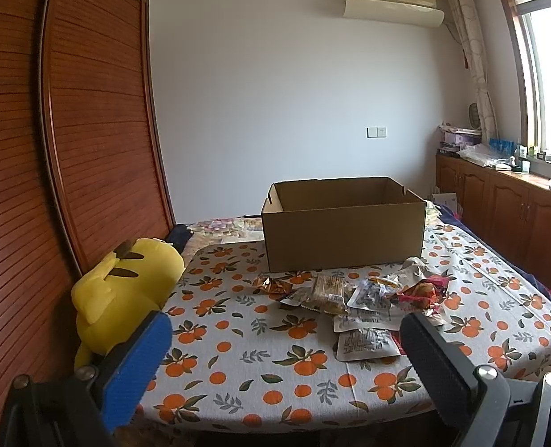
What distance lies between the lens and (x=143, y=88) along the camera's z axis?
1.103 metres

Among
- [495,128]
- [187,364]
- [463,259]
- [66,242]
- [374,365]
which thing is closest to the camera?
[374,365]

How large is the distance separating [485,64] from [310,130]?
65.88 inches

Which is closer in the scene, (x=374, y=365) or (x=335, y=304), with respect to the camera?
(x=374, y=365)

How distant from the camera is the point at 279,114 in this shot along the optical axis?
2111mm

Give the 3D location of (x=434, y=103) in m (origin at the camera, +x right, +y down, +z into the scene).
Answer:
(1.420, -1.106, 1.993)

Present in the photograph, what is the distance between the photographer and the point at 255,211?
2.407 meters

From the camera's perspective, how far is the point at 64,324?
55.9 cm

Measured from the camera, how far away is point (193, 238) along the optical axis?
129.3 centimetres

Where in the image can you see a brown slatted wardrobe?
(22, 162)

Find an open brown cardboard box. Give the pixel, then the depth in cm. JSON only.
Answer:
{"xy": [343, 225], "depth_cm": 47.4}

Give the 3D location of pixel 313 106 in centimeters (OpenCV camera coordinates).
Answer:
(30.4, -96.2, 207.6)

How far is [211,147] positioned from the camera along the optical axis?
221.0 cm

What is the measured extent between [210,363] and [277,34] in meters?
2.327

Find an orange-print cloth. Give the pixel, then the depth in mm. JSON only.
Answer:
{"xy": [244, 359], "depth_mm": 322}

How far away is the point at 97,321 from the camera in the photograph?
506mm

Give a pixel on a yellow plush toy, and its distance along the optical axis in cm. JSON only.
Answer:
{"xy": [124, 291], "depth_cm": 60.7}

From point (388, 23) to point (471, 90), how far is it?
39.63 inches

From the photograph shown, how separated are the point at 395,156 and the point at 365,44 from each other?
1034mm

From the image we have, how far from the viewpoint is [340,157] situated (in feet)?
7.283

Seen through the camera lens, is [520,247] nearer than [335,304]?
No
